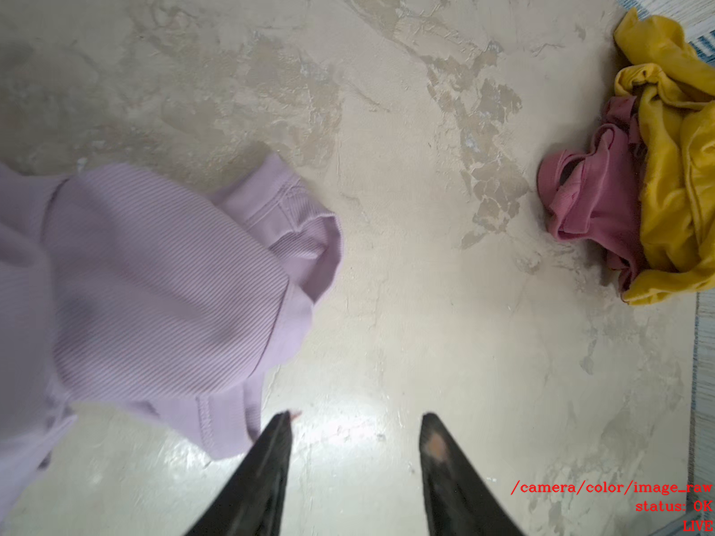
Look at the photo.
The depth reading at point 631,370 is 432 mm.
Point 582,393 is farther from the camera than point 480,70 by 83 mm.
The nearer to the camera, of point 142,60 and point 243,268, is point 243,268.
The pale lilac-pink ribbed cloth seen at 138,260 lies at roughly 137 mm from the camera.
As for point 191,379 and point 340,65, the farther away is point 340,65.
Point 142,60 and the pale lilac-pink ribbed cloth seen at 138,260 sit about 130 mm from each other.
